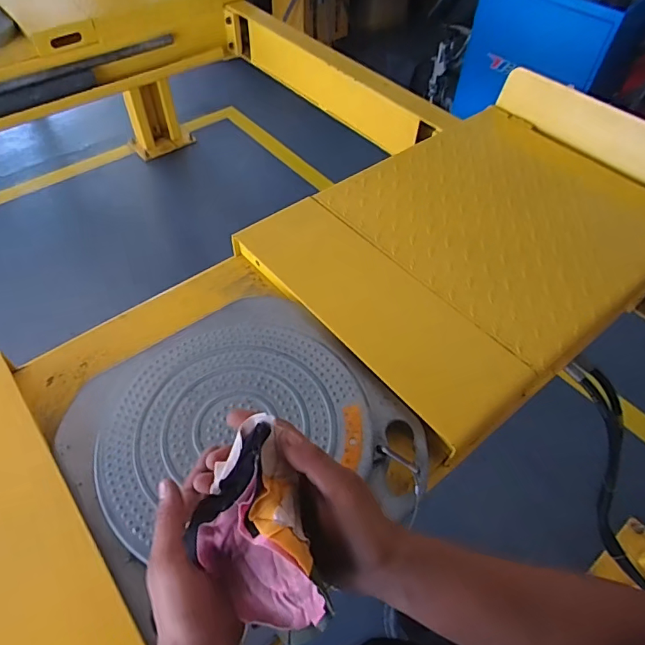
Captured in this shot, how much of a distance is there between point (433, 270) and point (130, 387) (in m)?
0.484

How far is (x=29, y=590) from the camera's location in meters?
0.459

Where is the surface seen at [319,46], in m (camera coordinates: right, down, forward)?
(-0.008, -0.788, 1.338)

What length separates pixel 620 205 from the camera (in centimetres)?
82.0

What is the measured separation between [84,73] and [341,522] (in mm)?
1505

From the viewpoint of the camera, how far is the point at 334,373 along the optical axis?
622 mm

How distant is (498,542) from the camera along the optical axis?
1587mm

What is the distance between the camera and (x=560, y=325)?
67.8 centimetres

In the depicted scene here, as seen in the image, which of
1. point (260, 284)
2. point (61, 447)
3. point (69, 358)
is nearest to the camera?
point (61, 447)

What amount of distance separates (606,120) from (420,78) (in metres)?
1.656

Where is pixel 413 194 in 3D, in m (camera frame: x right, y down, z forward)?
(0.166, -0.234, 0.854)

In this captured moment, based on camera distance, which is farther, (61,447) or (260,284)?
(260,284)

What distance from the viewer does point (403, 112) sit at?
3.831 feet

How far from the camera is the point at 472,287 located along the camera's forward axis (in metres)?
0.722

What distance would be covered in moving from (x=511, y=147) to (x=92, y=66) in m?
1.184

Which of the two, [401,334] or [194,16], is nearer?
[401,334]

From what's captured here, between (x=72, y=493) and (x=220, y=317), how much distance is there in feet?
0.957

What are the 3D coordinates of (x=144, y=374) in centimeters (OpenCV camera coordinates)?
(-23.7, 7.0, 61.0)

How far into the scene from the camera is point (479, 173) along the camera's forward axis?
0.897m

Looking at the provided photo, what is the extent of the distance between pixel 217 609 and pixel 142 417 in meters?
0.288

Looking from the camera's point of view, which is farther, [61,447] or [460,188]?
[460,188]

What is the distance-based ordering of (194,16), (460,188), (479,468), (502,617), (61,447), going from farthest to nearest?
1. (479,468)
2. (194,16)
3. (460,188)
4. (61,447)
5. (502,617)

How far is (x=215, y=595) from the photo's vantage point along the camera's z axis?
0.351 meters
